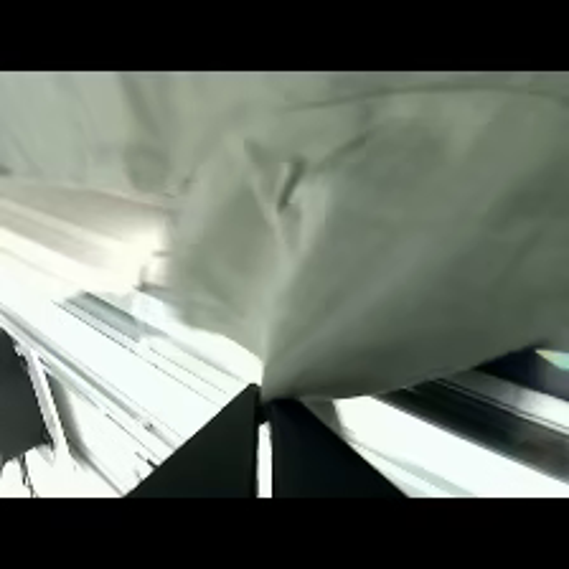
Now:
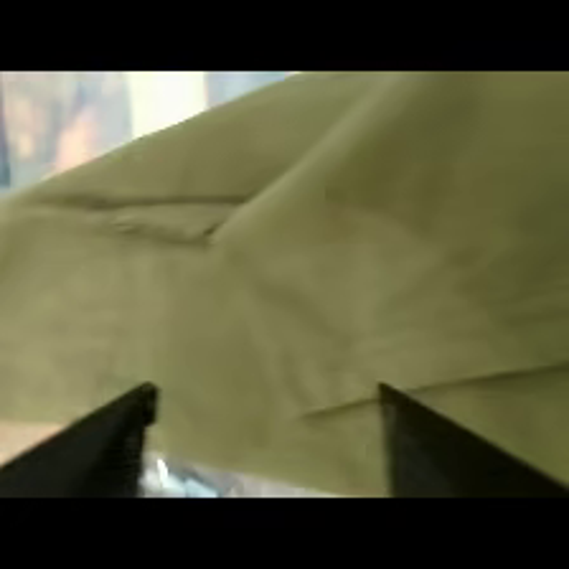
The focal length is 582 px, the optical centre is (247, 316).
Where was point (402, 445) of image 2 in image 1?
on the gripper
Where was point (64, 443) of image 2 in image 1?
on the gripper
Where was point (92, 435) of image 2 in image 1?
on the gripper
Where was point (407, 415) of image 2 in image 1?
on the gripper
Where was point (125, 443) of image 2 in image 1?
on the gripper
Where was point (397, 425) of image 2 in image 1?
on the gripper
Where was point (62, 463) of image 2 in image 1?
on the gripper
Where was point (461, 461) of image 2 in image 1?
on the gripper
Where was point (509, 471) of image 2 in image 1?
on the gripper
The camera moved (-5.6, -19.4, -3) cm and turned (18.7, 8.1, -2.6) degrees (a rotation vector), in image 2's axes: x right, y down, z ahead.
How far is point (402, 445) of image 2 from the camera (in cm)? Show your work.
Match in image 1: it moves with the camera, so can't triangulate
Depth by eye ≈ 14.3 cm
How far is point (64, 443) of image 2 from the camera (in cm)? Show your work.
Match in image 1: it moves with the camera, so can't triangulate
Depth by eye ≈ 12.4 cm
